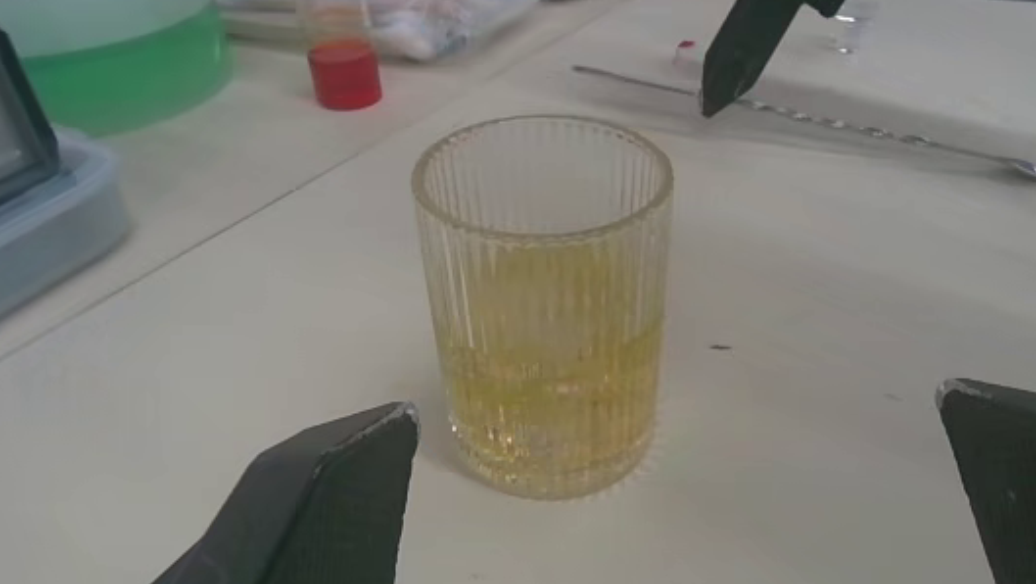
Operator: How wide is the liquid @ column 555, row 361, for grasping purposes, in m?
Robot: 0.062 meters
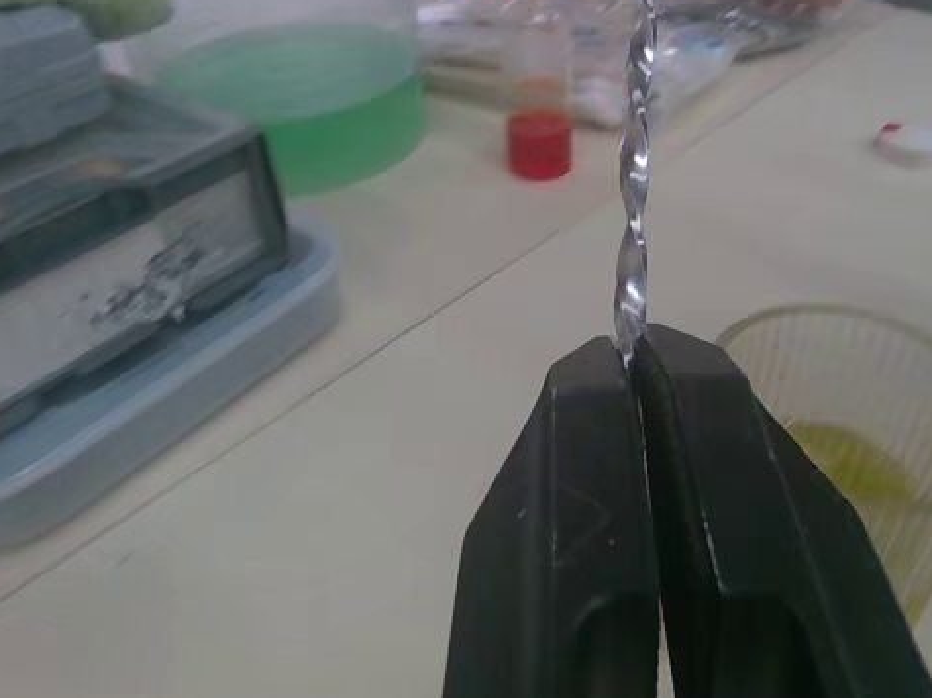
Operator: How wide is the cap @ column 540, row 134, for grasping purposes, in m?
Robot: 0.035 meters
